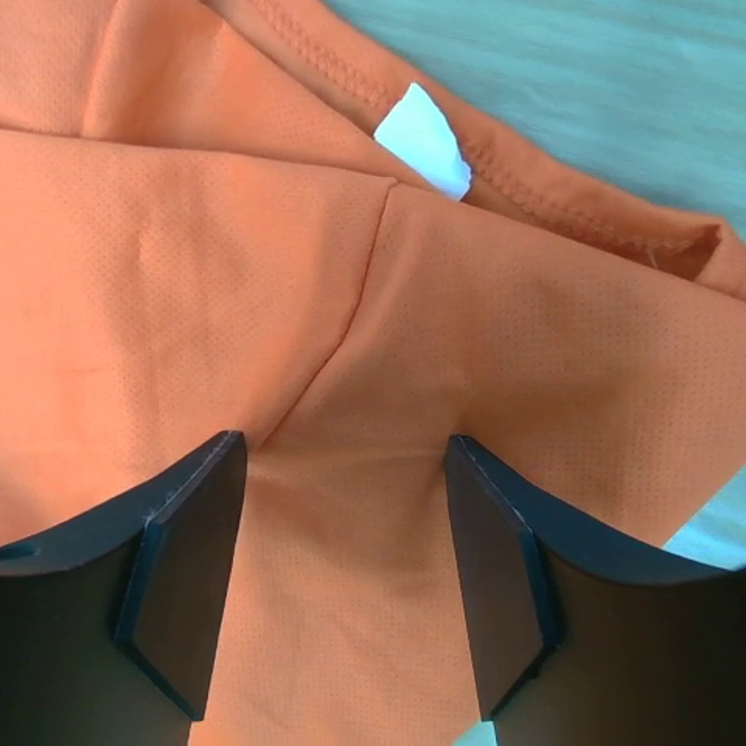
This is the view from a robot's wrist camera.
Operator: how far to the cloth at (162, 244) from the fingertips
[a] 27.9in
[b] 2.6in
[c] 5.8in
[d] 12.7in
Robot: b
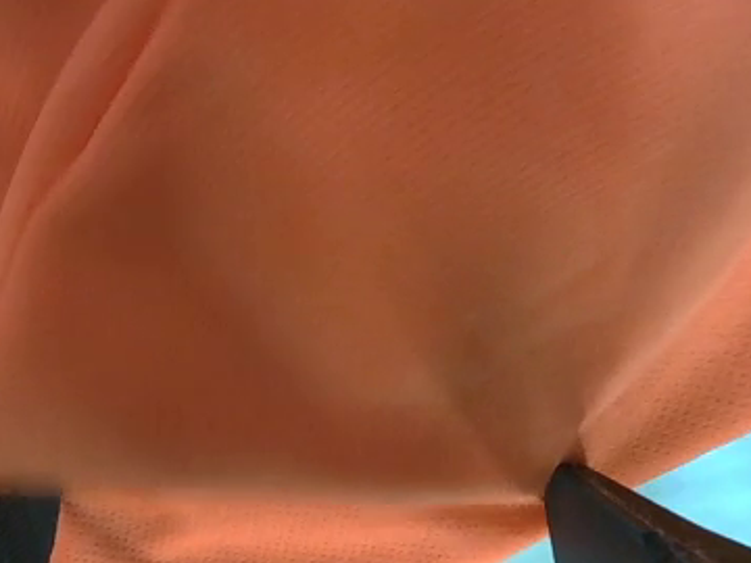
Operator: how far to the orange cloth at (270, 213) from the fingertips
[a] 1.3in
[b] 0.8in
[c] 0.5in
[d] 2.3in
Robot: d
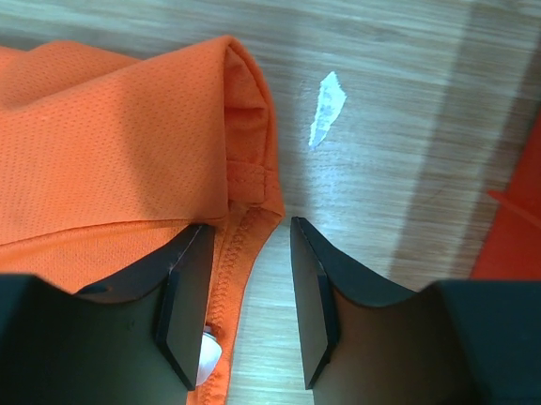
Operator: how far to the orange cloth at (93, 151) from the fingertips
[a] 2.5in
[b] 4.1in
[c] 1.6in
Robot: a
